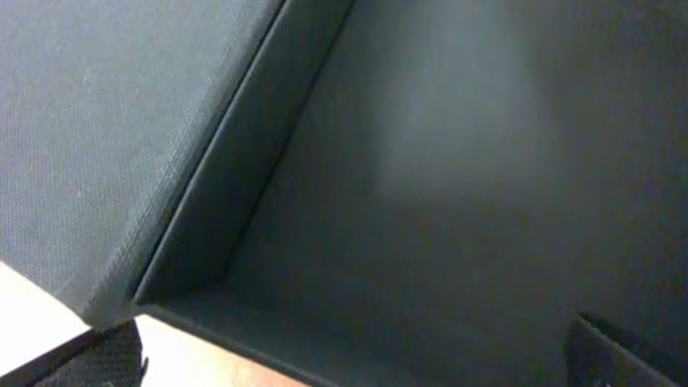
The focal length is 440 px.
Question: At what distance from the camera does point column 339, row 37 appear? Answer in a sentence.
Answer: Looking through the camera, point column 339, row 37 is about 17.0 centimetres away.

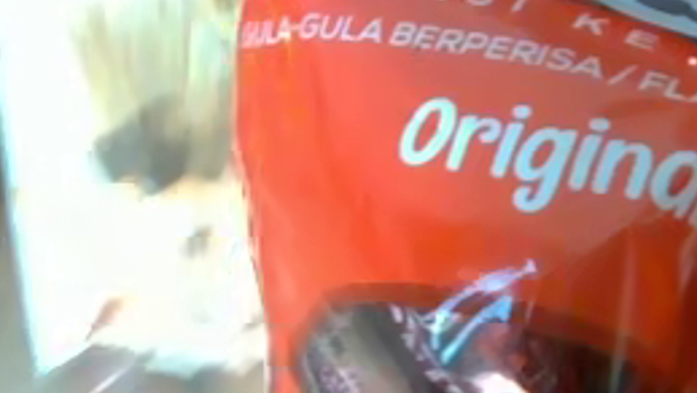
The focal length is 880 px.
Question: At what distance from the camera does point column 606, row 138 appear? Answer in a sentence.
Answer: Looking through the camera, point column 606, row 138 is about 7.8 centimetres away.

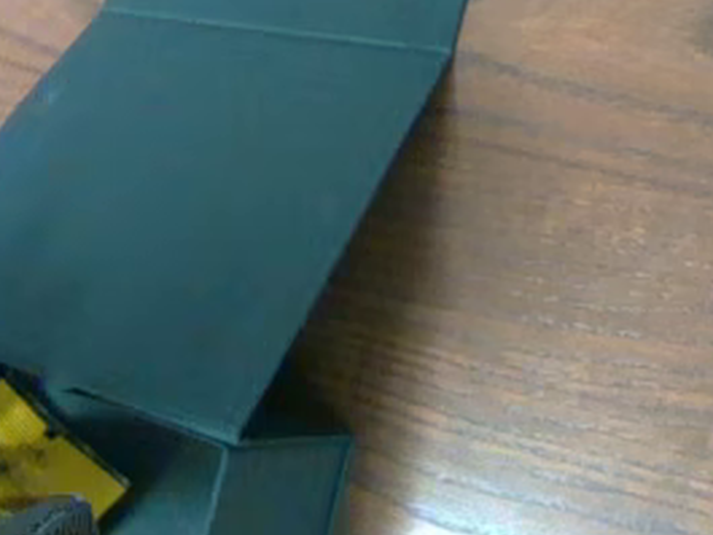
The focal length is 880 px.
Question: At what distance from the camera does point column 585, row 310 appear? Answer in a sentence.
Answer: Looking through the camera, point column 585, row 310 is about 32.8 centimetres away.

